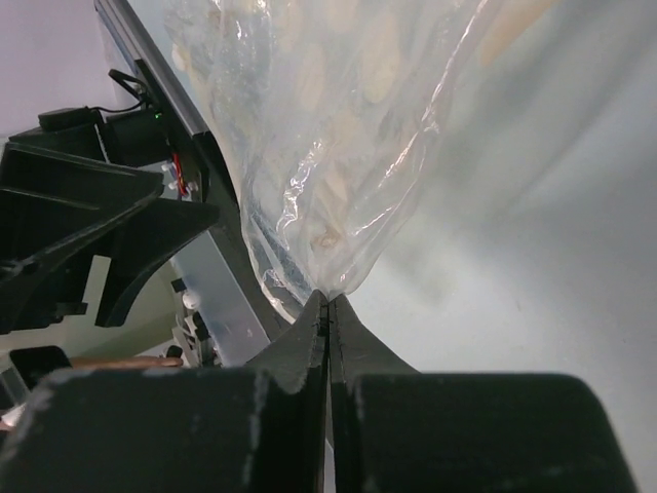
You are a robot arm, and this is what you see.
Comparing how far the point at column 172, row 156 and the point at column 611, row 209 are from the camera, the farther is the point at column 172, row 156.
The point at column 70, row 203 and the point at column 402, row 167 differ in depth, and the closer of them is the point at column 402, row 167.
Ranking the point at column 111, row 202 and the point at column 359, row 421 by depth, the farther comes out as the point at column 111, row 202.
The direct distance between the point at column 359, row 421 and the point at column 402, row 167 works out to 16 cm.
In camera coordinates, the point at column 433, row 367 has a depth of 23 cm.
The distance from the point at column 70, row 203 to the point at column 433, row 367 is 23 cm.
